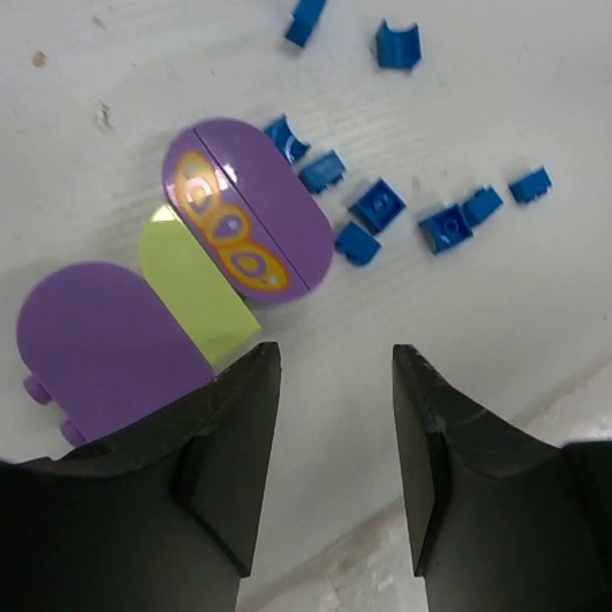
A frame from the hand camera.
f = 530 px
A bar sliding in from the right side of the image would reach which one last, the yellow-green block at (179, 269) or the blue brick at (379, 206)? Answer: The yellow-green block.
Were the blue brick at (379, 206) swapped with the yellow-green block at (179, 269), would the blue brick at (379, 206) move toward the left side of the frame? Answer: Yes.
